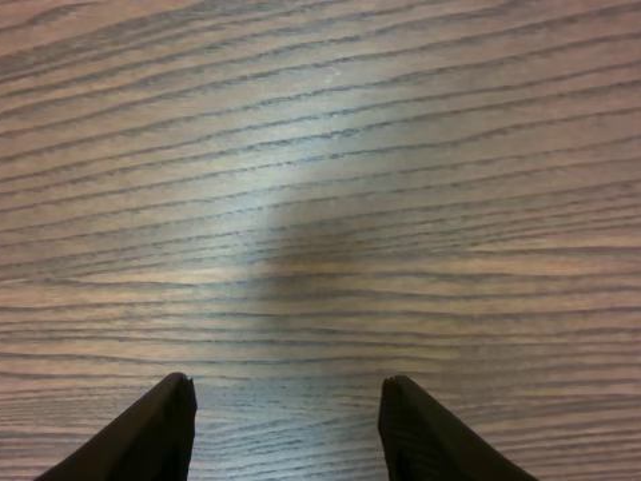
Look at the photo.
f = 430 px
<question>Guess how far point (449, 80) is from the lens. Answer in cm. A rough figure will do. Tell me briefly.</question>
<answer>Somewhere near 19 cm.</answer>
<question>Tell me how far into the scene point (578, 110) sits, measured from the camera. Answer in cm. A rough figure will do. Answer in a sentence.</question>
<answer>It's 19 cm away.</answer>
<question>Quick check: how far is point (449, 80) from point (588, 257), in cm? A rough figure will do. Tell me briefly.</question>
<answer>Straight line: 10 cm.</answer>
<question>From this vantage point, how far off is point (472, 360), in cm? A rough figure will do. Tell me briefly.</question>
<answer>About 20 cm from the camera.</answer>
